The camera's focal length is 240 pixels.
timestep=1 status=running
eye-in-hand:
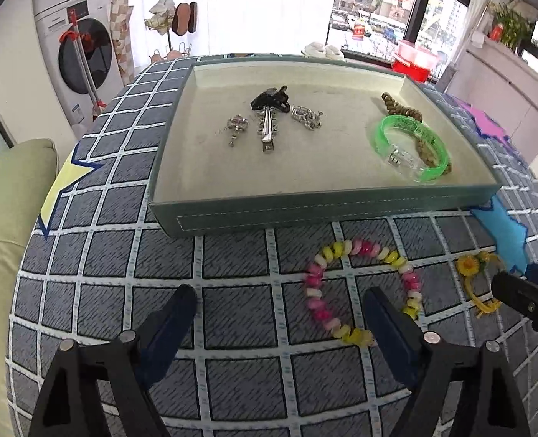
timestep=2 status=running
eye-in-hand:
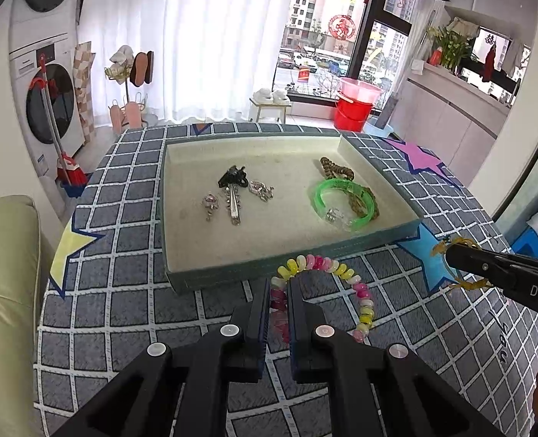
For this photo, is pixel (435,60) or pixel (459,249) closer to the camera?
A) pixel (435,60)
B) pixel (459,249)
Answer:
B)
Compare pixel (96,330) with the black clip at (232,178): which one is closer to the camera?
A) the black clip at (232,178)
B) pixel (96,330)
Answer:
B)
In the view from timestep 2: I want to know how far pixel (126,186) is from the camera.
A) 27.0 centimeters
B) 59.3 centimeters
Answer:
A)
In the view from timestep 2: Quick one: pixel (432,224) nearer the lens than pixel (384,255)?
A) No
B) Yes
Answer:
A)
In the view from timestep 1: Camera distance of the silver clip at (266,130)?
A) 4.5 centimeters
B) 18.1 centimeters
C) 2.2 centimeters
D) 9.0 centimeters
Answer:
B)
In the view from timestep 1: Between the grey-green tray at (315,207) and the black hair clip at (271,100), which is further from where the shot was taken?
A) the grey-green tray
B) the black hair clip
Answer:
B)
